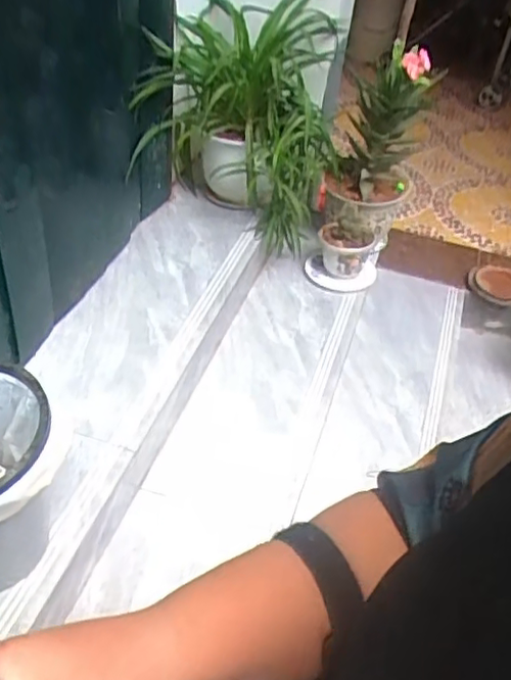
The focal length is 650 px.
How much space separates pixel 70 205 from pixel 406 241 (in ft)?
3.90

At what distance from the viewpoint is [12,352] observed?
3.997 feet

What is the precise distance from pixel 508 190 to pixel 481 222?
282mm

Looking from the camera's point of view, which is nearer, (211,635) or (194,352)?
(211,635)

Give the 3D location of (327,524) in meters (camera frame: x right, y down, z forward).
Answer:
(0.038, 0.097, 0.340)

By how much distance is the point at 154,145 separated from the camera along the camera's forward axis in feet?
5.36

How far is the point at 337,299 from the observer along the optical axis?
169.3 centimetres

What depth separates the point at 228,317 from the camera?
61.04 inches

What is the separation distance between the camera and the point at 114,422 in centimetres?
119.0

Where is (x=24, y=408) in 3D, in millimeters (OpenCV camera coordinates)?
(-320, 95, 885)

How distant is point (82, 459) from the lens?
1.11 meters

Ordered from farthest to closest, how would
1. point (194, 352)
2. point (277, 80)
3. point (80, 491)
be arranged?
1. point (277, 80)
2. point (194, 352)
3. point (80, 491)

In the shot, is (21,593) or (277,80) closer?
(21,593)

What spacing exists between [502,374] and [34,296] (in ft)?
4.86

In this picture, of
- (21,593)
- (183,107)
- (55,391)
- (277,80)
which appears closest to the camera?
(21,593)

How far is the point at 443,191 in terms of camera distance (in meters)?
2.54

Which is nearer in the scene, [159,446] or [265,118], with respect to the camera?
[159,446]

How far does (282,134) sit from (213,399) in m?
0.70

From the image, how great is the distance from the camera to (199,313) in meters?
1.41

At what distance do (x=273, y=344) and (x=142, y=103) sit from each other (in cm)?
63.5

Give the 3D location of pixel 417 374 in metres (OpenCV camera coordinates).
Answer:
(0.444, 0.094, 1.781)

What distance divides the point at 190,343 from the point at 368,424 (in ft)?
1.75

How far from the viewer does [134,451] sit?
114.0 centimetres
